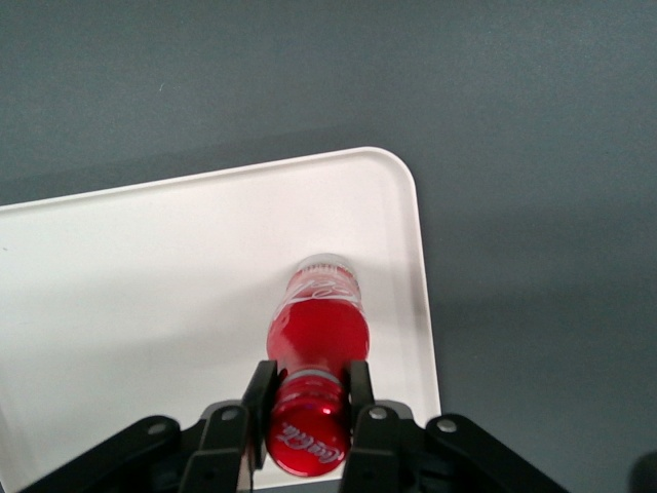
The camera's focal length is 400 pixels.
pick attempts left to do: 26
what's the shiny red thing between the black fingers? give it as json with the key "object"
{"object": "bottle"}
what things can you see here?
red bottle, white tray, black gripper, grey surface
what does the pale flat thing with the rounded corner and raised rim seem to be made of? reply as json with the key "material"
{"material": "plastic"}
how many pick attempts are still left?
there are 26 pick attempts left.
Find the distance between pixel (90, 323) and the camera. Reply in plain English.
The distance between the lens and pixel (90, 323) is 31 cm.
